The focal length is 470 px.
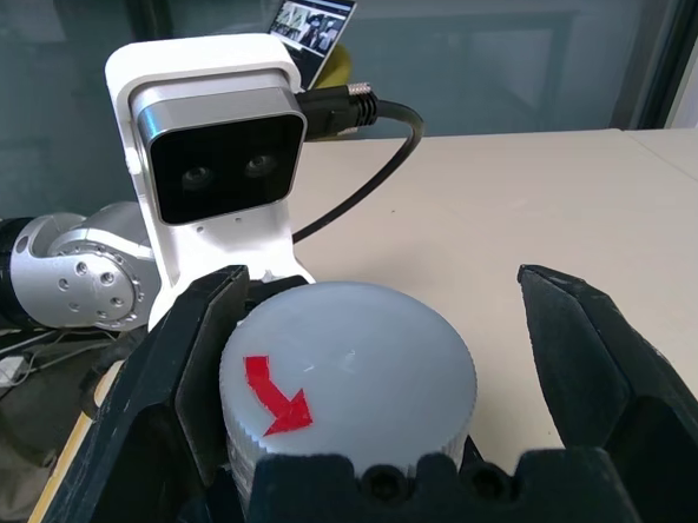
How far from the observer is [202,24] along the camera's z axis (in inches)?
40.32

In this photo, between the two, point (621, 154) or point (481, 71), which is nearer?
point (621, 154)

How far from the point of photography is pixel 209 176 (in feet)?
0.46

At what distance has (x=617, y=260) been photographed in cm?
42.8

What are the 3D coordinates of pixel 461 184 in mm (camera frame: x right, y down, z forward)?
(142, -97, 590)

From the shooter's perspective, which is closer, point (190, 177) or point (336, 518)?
point (336, 518)

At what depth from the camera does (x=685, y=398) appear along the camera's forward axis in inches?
2.98

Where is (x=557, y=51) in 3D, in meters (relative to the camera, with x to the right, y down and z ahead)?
(0.503, -0.509, 1.118)

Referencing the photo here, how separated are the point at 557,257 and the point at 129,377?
0.43 meters

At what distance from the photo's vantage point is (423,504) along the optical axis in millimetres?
58

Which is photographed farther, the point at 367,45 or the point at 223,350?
the point at 367,45

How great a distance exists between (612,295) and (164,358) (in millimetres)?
394

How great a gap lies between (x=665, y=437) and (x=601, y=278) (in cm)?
37.5

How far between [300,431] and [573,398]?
5.6cm

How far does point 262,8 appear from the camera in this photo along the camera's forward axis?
40.11 inches

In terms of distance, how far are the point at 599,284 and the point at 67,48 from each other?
1.14m

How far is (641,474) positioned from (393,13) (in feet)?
3.67

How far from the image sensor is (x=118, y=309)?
0.716 feet

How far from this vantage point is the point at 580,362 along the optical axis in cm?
9.4

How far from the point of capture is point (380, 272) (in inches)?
17.04

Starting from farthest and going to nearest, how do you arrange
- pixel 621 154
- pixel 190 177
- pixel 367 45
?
pixel 367 45, pixel 621 154, pixel 190 177

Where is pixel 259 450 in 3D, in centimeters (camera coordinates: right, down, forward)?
(-1.6, 3.3, 8.2)

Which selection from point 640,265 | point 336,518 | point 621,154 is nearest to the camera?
point 336,518
